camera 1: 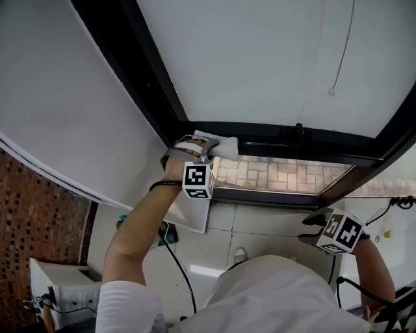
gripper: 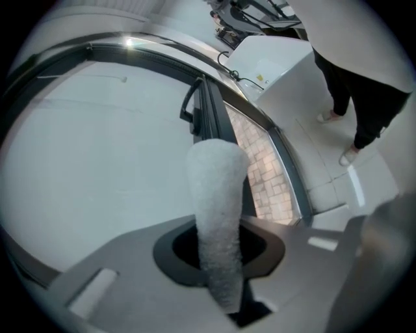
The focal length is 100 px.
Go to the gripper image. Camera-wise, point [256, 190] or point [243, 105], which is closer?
point [243, 105]

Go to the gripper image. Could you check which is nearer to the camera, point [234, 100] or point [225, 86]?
point [225, 86]

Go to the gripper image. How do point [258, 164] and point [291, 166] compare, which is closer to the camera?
point [291, 166]

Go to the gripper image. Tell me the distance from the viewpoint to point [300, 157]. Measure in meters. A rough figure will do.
0.67 m

